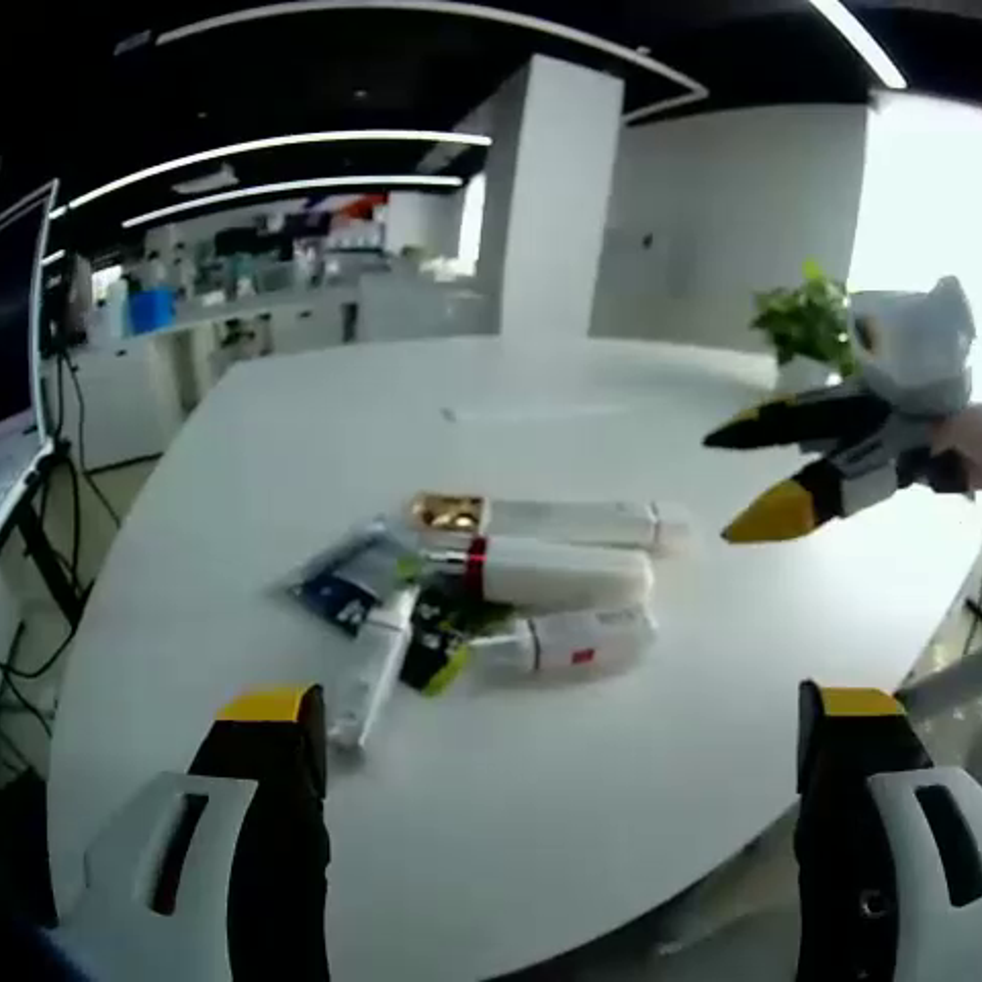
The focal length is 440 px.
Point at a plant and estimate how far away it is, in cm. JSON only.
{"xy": [805, 318], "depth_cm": 83.5}
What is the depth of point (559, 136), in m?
2.01
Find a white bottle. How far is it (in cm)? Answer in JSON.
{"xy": [551, 643], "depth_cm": 25.1}
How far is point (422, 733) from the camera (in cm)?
21.5
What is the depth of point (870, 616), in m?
0.32
